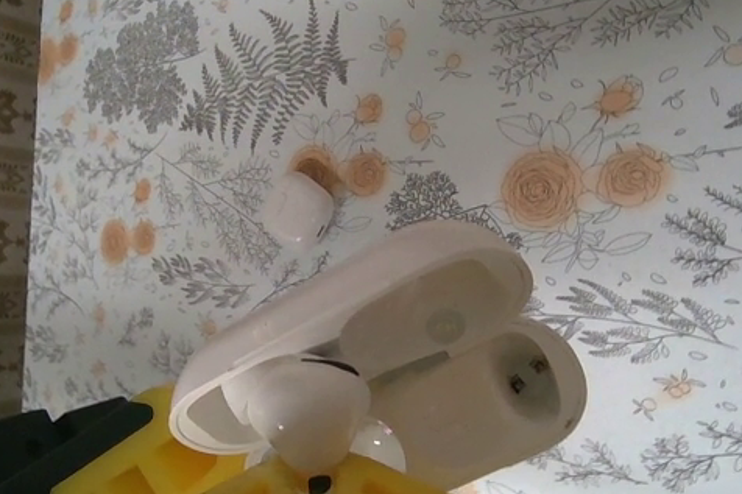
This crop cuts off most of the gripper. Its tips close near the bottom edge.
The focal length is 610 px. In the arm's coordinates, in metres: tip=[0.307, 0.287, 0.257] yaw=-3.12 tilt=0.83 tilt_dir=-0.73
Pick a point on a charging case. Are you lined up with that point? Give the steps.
Charging case: at (477, 388)
Spot straight below the gripper: (634, 366)
Error right in the image ≈ 0.019 m, after correcting for the viewing angle (in raw pixels, the point is left of the landing spot)
Error up in the image ≈ 0.015 m, after correcting for the viewing angle (in raw pixels, the point is below the landing spot)
Image right, in the arm's axes = (cos(yaw), sin(yaw)) = (cos(-3.12), sin(-3.12)) = (-1.000, -0.022)
Image up, in the arm's axes = (-sin(yaw), cos(yaw)) = (0.022, -1.000)
Move = error right * image right + error up * image up = 0.019 * (-1.000, -0.022) + 0.015 * (0.022, -1.000) = (-0.019, -0.015) m
Target = tip + move = (0.307, 0.287) + (-0.019, -0.015) = (0.288, 0.272) m
Distance to move = sqrt((-0.019)^2 + (-0.015)^2) = 0.024 m
Lined up (within 0.02 m)? 0.024 >= 0.02, so no
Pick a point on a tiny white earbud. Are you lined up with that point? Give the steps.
Tiny white earbud: at (296, 214)
Spot straight below the gripper: (634, 366)
Error right in the image ≈ -0.179 m
Error up in the image ≈ 0.089 m
Image right, in the arm's axes = (cos(yaw), sin(yaw)) = (cos(-3.12), sin(-3.12)) = (-1.000, -0.022)
Image up, in the arm's axes = (-sin(yaw), cos(yaw)) = (0.022, -1.000)
Move = error right * image right + error up * image up = -0.179 * (-1.000, -0.022) + 0.089 * (0.022, -1.000) = (0.181, -0.085) m
Target = tip + move = (0.307, 0.287) + (0.181, -0.085) = (0.488, 0.202) m
Distance to move = sqrt(0.181^2 + (-0.085)^2) = 0.200 m
Lined up (within 0.02 m)? 0.200 >= 0.02, so no
